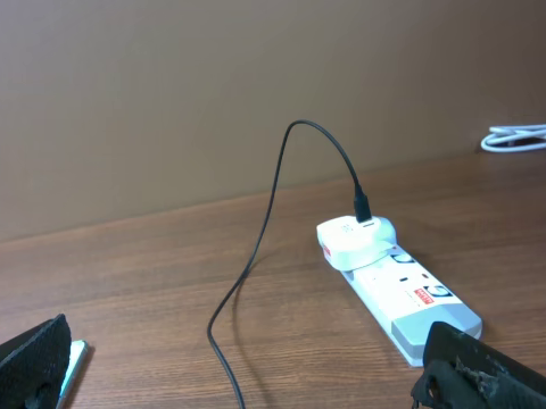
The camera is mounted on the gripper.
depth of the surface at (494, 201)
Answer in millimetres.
I'd say 469 mm.
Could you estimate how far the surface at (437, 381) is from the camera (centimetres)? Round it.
That's 9 cm.
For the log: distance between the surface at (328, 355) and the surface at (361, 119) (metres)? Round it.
About 0.39 m.
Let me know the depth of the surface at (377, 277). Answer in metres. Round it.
The surface at (377, 277) sits about 0.35 m away.
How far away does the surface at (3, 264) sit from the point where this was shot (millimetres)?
Estimated at 592 mm.
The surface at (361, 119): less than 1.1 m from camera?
yes
